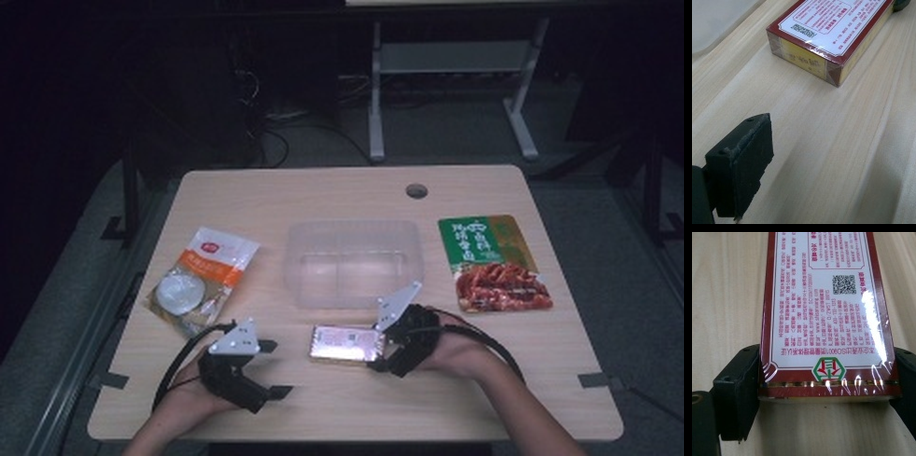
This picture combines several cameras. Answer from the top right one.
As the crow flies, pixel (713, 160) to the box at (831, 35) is 10.8 cm.
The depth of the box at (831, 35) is 13.7 cm.
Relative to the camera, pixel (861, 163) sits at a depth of 12.0 cm.
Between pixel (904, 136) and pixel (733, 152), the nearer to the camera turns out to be pixel (733, 152).
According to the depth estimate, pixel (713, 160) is 6.6 cm from the camera.
